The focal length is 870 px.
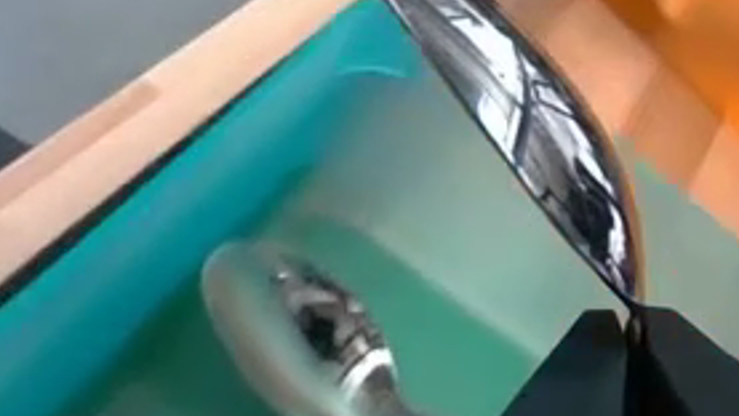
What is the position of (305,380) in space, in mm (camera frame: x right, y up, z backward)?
(-12, -34, -178)

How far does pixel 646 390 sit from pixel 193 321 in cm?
12.5

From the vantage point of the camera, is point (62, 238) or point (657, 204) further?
point (657, 204)

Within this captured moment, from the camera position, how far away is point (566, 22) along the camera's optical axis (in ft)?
0.99

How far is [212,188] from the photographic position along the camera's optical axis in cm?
15.3

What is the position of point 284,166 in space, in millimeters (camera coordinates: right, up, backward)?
(-17, 9, -197)

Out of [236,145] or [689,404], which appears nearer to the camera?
[689,404]

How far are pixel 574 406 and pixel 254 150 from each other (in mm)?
101

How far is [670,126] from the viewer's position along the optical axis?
294mm

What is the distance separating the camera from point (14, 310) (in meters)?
0.12

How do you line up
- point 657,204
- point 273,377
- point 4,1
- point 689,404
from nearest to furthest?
point 689,404
point 273,377
point 657,204
point 4,1

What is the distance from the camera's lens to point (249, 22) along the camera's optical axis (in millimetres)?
243

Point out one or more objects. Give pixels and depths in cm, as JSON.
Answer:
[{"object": "spoon", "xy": [494, 102], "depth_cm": 10.0}]

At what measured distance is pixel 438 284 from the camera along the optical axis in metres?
0.23

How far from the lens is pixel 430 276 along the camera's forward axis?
0.23 m

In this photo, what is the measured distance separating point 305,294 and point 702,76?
190 millimetres

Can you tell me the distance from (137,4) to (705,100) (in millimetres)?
1244

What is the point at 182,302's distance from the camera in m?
0.19
